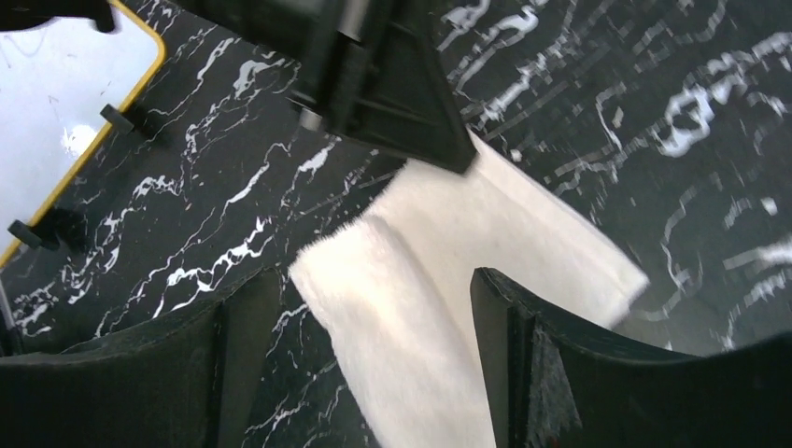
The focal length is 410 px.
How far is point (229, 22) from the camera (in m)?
0.192
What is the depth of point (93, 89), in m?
0.385
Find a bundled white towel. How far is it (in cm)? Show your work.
Pixel: (380, 277)
Edges: (353, 393), (550, 193)
Span in pixels = sqrt((550 - 353)^2 + (393 - 193)^2) = 281 px
Physical span: about 18.0 cm
Depth = focal length * physical span / span in pixels = 410 * 18.0 / 281 = 26.3 cm
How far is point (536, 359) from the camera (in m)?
0.087
